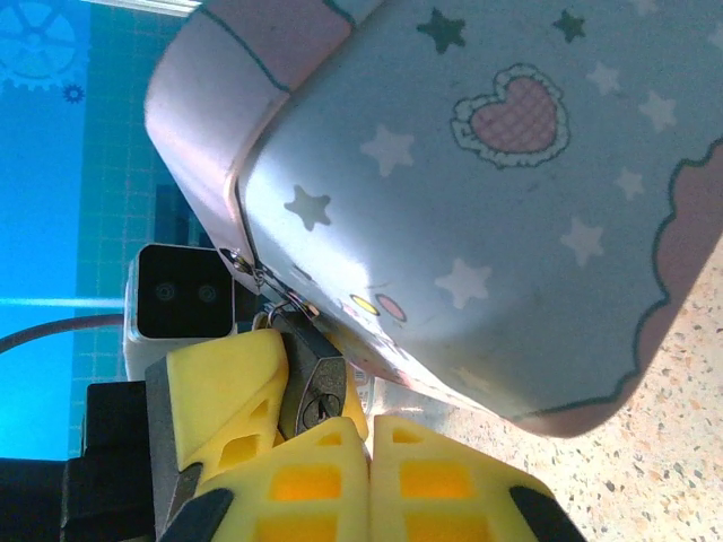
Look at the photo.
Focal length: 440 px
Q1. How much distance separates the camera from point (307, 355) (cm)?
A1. 12.1 cm

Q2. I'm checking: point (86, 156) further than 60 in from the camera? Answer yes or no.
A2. no

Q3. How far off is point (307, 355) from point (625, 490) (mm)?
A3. 118 mm

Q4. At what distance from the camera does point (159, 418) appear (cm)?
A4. 12.0 cm

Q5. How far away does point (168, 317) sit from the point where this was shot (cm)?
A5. 19.2 cm

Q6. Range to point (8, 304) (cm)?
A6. 67.0 cm

